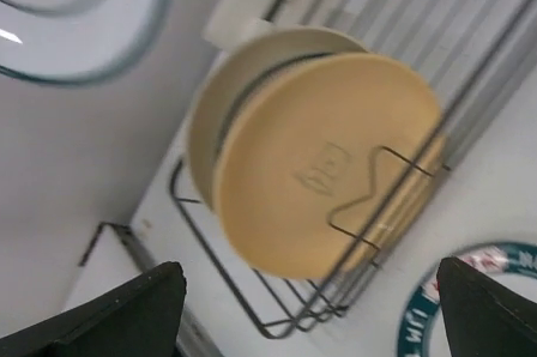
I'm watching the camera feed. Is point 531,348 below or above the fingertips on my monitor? Below
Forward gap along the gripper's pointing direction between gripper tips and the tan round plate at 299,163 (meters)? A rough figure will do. About 0.17 m
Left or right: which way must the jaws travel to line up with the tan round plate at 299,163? Left
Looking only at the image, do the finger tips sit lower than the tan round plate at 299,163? Yes
